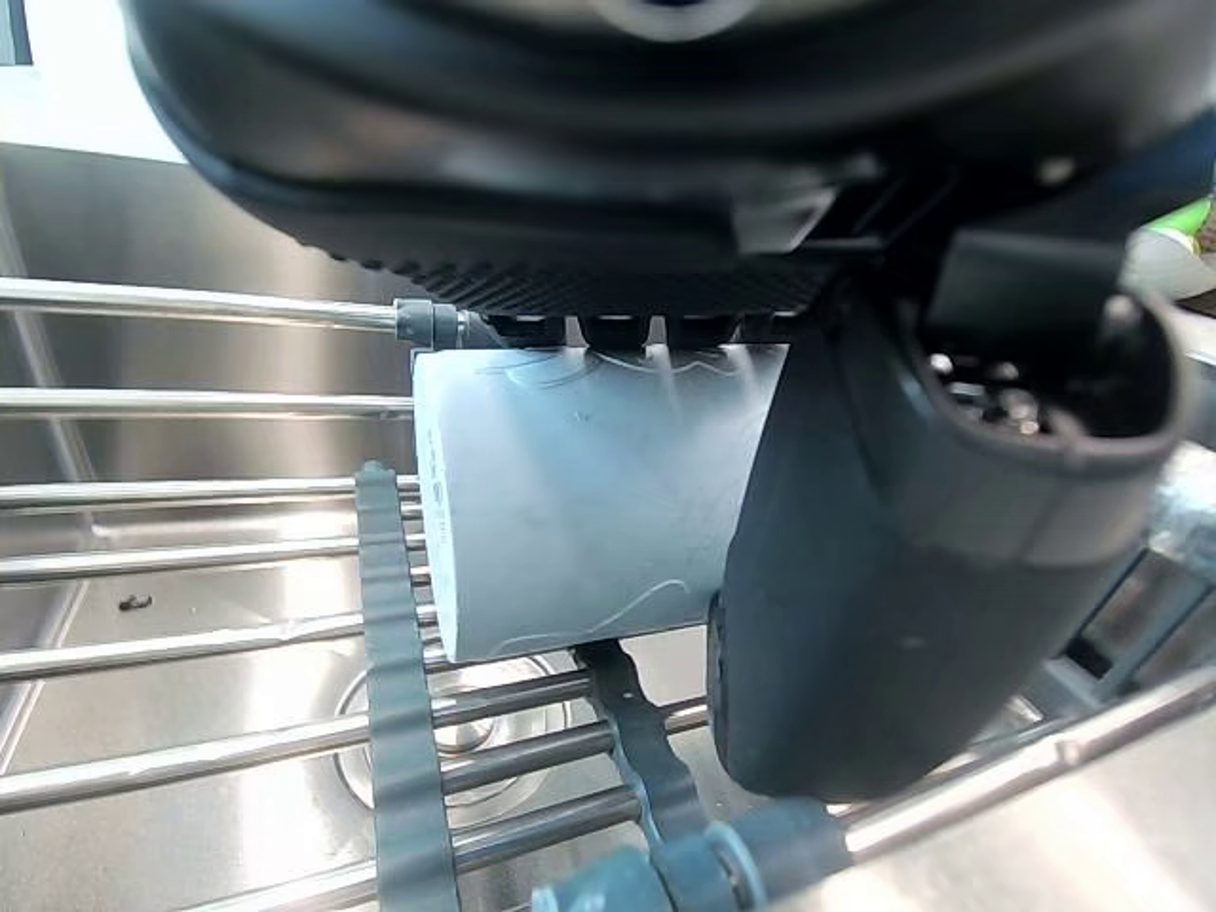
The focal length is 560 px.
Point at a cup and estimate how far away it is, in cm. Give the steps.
Location: (570, 496)
Opposite edges: (599, 357), (609, 638)
Span in the image = √((609 - 599)² + (638 - 357)²) = 281 px
Real span ≈ 5.0 cm
Depth = focal length × real span / span in the image = 560 × 5.0 / 281 = 10.0 cm
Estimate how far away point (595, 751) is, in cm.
10.5
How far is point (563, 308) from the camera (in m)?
0.071
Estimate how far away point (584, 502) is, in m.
0.092
